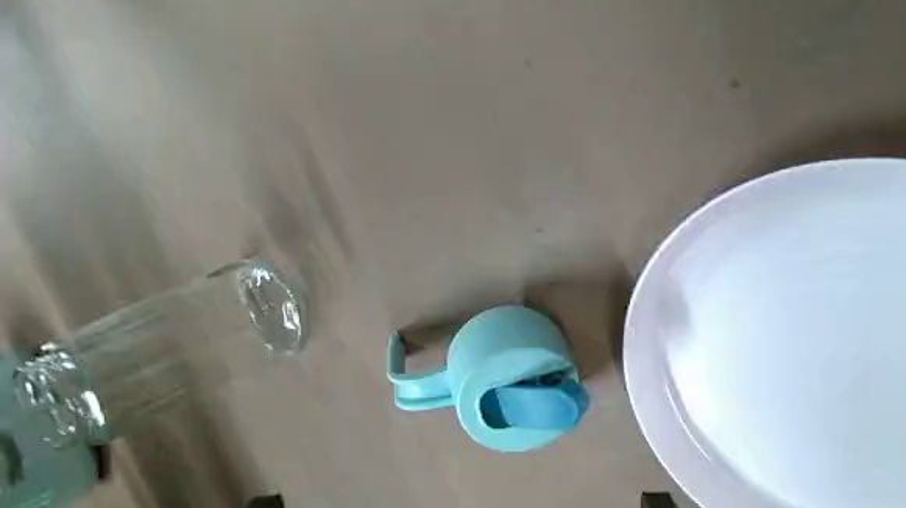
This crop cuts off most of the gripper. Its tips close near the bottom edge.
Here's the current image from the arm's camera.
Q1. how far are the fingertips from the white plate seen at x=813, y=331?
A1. 16.4 centimetres

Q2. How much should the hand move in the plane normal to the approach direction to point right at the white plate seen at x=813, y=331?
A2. right by 13.4 centimetres, up by 2.7 centimetres

